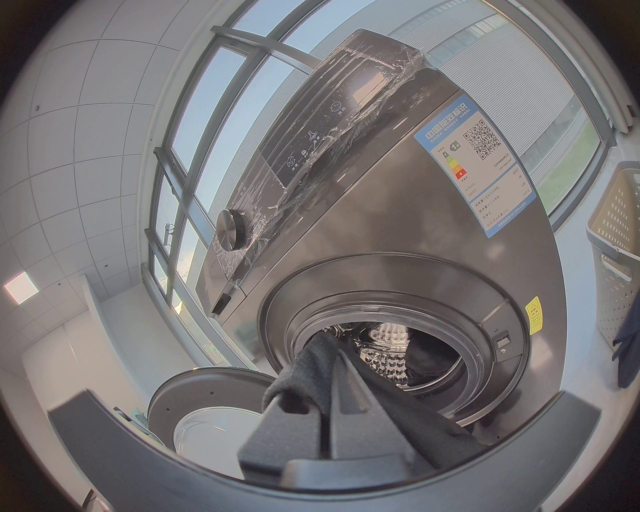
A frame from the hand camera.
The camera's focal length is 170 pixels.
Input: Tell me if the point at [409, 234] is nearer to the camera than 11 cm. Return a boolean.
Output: false
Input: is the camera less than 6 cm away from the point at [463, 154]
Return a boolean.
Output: false
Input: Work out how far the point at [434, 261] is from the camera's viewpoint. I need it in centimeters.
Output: Maybe 14.7 cm.
